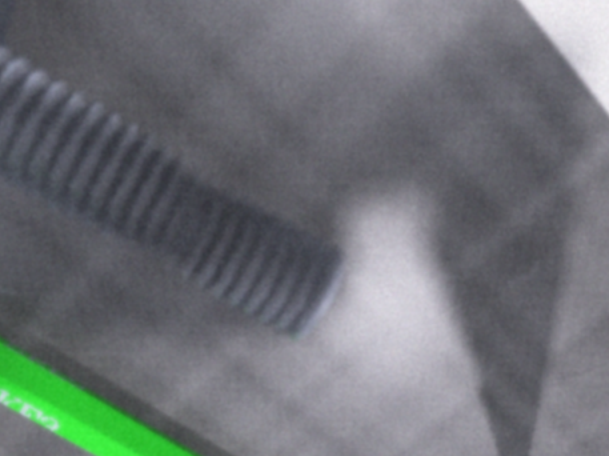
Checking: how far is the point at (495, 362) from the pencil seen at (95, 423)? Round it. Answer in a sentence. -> Measured point to point, the point at (495, 362) and the pencil seen at (95, 423) are 6 cm apart.
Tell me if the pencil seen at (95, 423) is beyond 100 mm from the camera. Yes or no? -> No
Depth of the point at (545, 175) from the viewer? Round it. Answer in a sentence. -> From the viewpoint of this photo, the point at (545, 175) is 7 cm away.
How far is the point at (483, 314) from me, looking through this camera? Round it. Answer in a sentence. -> The distance between the lens and the point at (483, 314) is 8 cm.
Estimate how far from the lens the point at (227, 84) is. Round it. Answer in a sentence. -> The point at (227, 84) is at a depth of 7 cm.
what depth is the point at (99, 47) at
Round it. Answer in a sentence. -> From the lens, the point at (99, 47) is about 7 cm away.
